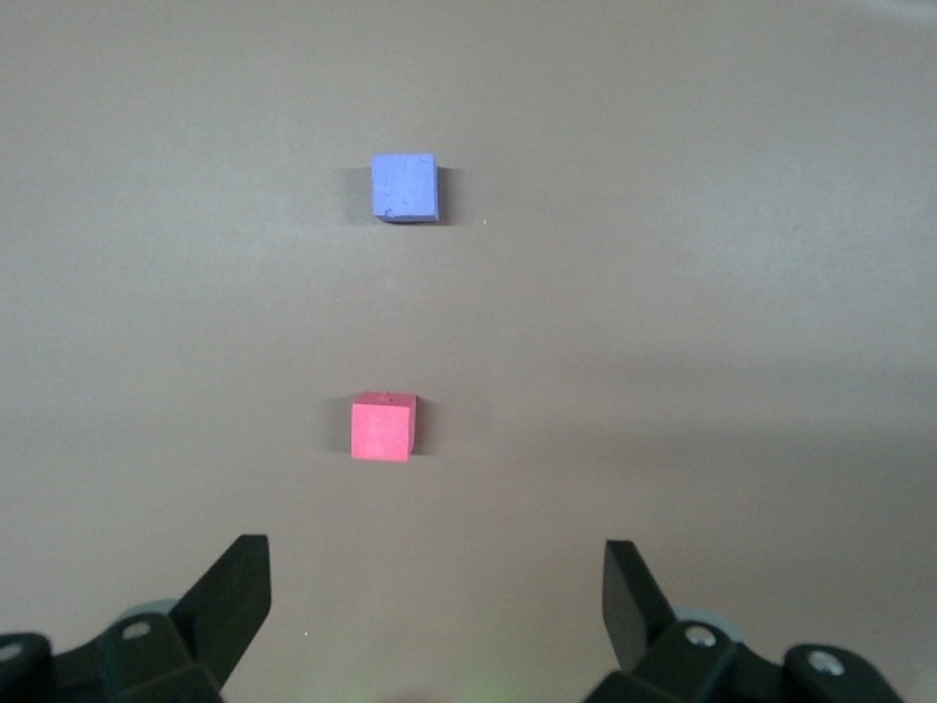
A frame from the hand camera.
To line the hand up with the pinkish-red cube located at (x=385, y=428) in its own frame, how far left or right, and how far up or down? Left 8.1 cm and down 4.9 cm.
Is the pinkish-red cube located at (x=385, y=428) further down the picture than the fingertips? No.
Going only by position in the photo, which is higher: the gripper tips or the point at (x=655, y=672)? The gripper tips.
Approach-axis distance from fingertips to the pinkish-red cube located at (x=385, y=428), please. ~42.4 cm.
